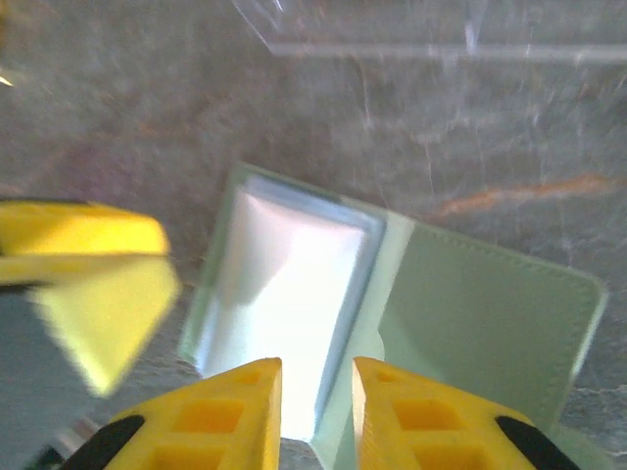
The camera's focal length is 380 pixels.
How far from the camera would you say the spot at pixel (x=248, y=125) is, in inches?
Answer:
Somewhere near 8 inches.
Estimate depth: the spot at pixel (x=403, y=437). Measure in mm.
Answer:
Looks like 58 millimeters.
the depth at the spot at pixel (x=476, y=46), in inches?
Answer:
The camera is 6 inches from the spot at pixel (x=476, y=46).
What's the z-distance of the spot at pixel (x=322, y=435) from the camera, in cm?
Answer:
16 centimeters, roughly.
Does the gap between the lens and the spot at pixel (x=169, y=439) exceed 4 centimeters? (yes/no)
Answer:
yes
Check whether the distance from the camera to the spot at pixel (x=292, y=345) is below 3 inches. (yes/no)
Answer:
no
